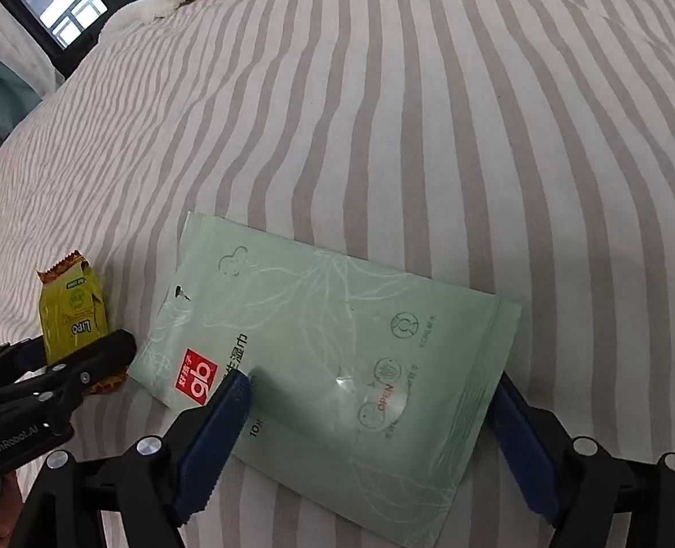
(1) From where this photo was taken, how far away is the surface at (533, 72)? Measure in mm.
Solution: 134 mm.
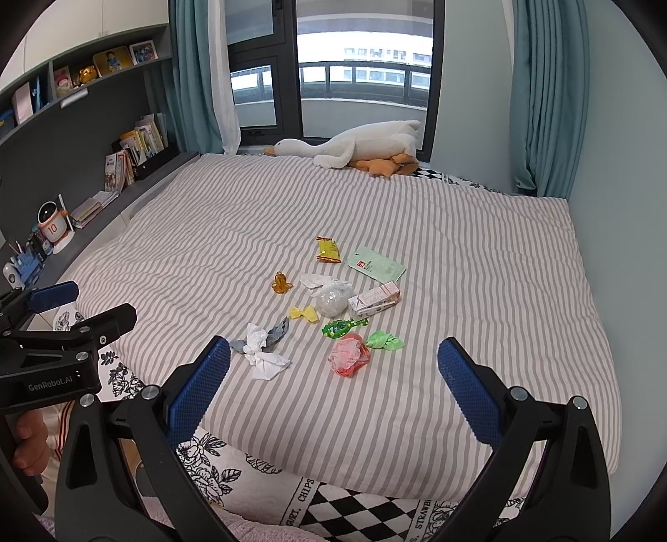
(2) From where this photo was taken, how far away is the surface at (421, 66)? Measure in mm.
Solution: 937 mm.
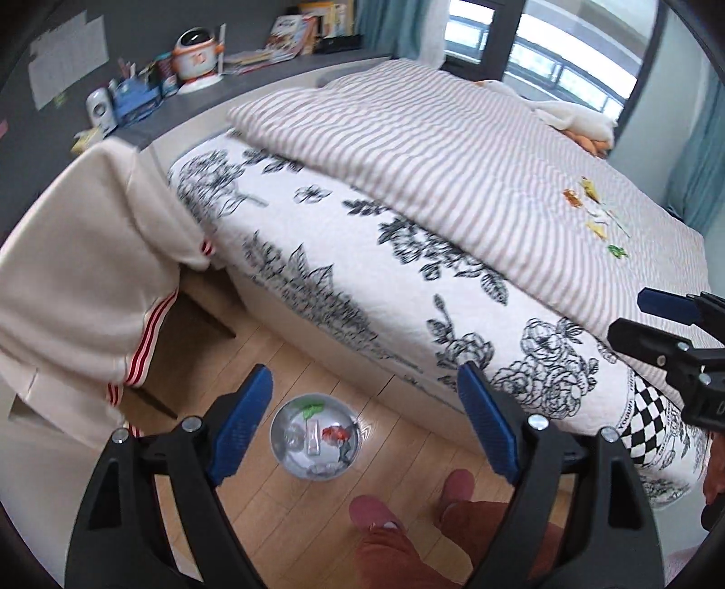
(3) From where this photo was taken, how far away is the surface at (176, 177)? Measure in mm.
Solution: 525 mm.
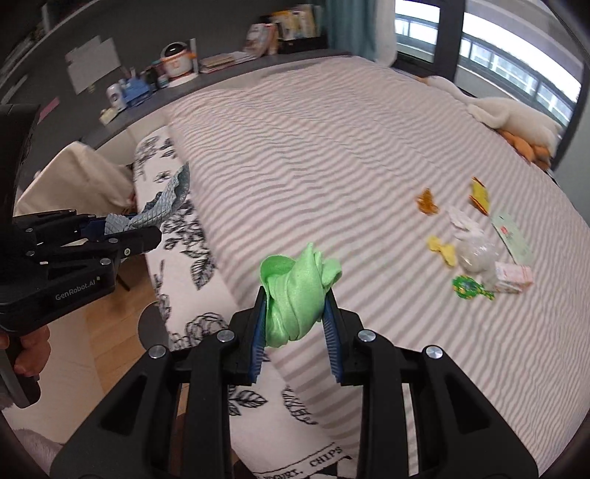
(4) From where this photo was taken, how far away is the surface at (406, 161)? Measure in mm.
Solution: 478 mm.
